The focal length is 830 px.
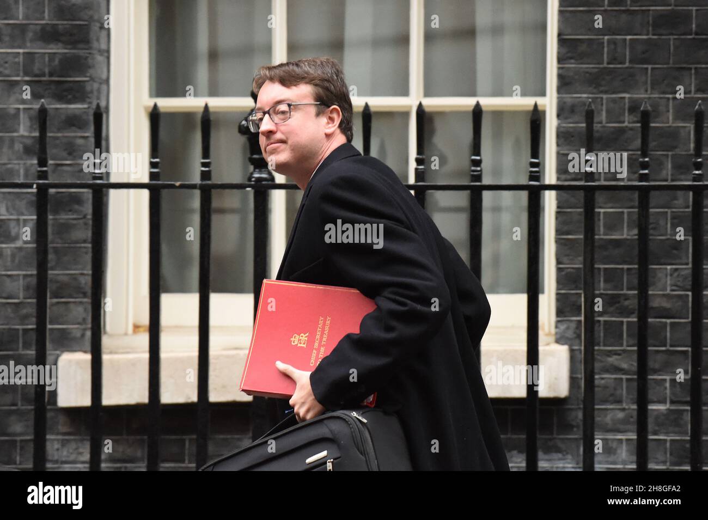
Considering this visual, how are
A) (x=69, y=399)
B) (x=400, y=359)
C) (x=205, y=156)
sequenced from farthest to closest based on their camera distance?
(x=69, y=399) → (x=205, y=156) → (x=400, y=359)

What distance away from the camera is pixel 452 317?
2336 millimetres

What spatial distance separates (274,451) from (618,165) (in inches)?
117

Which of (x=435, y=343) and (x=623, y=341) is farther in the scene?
(x=623, y=341)

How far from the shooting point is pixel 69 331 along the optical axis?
4.35 metres

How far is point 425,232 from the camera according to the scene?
225cm

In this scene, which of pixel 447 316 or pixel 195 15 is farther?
pixel 195 15

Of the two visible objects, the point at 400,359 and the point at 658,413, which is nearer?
the point at 400,359

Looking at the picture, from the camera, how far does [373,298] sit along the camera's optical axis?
6.97 ft

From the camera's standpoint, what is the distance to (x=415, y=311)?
2004 millimetres

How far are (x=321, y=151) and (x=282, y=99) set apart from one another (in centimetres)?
18

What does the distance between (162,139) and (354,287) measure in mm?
2840

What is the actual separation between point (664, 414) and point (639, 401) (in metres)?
1.19

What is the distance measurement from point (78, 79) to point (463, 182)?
215 cm

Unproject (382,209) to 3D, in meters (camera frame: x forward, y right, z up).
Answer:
(2.11, 0.07, 0.13)

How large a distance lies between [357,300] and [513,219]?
2.67 m

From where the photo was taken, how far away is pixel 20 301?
4.32m

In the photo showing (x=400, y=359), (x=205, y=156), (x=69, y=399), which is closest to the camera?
(x=400, y=359)

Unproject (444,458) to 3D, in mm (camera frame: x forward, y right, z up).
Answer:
(2186, 239, -525)

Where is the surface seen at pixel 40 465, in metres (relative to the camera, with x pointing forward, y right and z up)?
(3.31, -1.26, -0.82)

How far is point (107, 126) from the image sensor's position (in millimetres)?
4473

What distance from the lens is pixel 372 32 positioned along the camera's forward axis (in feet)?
15.4

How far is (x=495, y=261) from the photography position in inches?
183
